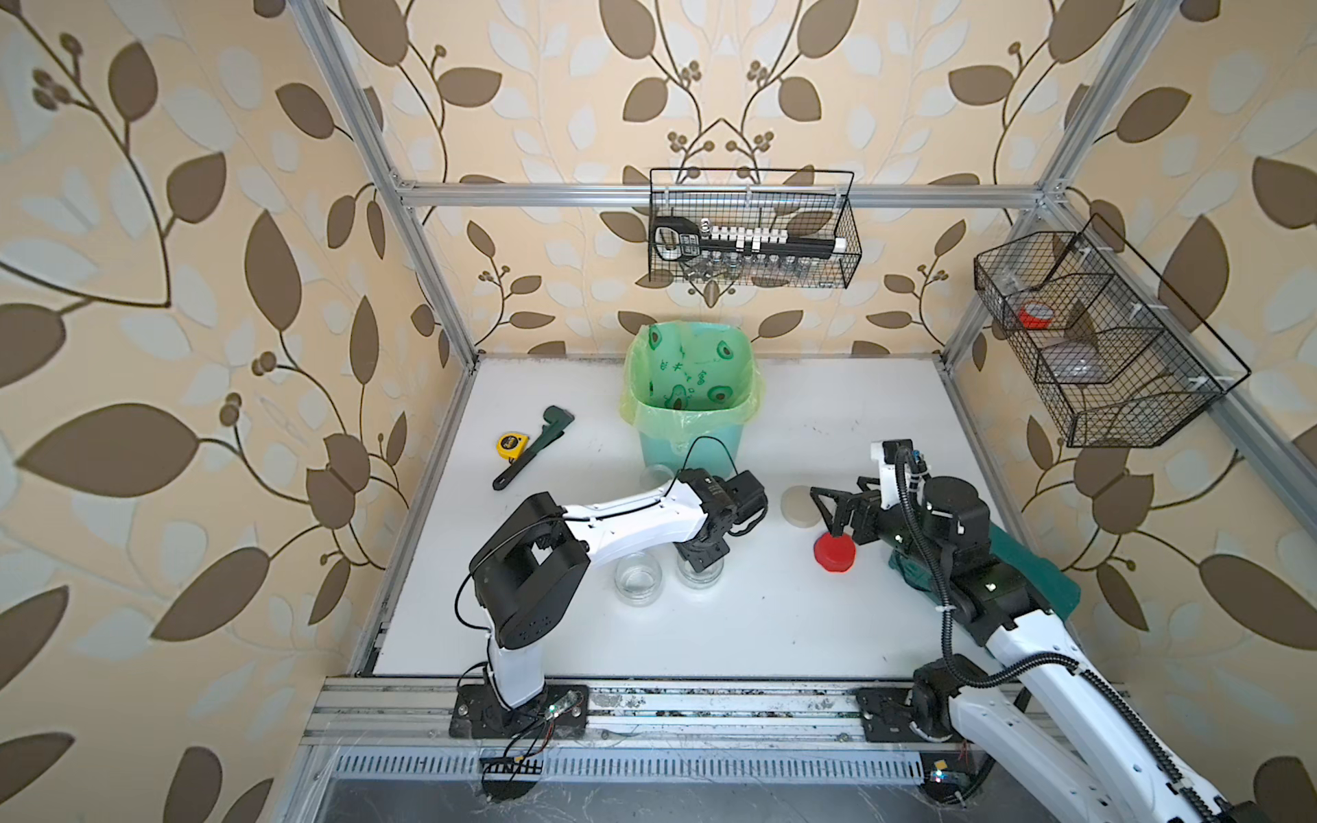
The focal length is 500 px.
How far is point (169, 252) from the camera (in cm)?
54.5
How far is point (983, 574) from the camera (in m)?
0.560
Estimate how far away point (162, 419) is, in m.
0.542
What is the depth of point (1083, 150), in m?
0.847
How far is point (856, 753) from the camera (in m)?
0.718
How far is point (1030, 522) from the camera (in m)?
0.990
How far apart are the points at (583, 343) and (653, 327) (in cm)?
35.8
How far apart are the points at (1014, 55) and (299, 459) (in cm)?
122.5
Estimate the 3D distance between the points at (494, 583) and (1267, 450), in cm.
84.2
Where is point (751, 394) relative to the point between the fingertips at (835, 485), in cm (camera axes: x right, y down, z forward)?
-12.1, -14.0, 4.7
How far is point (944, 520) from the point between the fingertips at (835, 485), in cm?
21.1
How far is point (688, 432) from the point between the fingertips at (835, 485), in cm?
23.9
